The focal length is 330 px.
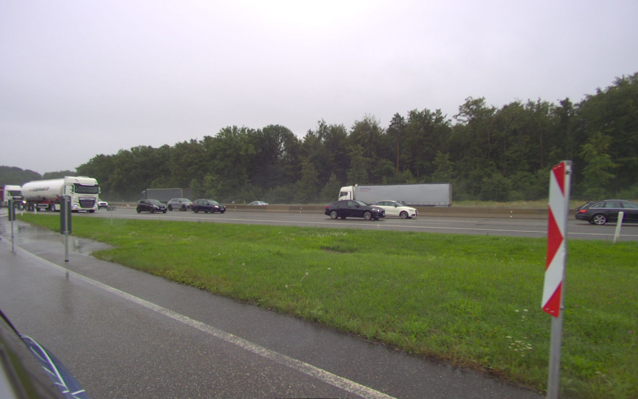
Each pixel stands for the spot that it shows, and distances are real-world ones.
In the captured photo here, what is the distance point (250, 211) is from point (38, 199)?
1003 inches

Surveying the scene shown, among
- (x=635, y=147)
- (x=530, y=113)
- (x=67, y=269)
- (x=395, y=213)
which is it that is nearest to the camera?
(x=530, y=113)

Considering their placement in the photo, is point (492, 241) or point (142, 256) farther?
point (492, 241)

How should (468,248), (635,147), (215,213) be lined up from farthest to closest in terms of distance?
(635,147) → (215,213) → (468,248)

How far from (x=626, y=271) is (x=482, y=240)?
14.8 ft

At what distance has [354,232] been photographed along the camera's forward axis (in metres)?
13.7

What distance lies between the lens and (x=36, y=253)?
1053 cm

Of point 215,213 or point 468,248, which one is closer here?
point 468,248

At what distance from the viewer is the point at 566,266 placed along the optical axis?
778 centimetres

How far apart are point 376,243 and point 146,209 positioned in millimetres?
31352

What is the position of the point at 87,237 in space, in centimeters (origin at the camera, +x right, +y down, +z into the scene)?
(-1020, 172, 1496)

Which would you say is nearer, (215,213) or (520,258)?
(520,258)

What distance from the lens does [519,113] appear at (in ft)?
8.08

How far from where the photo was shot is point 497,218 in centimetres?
2823

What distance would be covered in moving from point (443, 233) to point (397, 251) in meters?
2.97

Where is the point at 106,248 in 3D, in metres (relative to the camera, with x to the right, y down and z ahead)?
(-7.04, 1.67, 11.27)

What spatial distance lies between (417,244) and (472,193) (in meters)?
65.5

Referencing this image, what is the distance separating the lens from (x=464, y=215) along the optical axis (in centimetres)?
2959

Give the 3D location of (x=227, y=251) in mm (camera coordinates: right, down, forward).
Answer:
(-2436, 1464, 9344)

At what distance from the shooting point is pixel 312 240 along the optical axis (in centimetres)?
1284

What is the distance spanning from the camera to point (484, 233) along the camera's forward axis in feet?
41.0

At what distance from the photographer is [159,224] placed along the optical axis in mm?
19815

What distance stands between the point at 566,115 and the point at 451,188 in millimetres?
48292
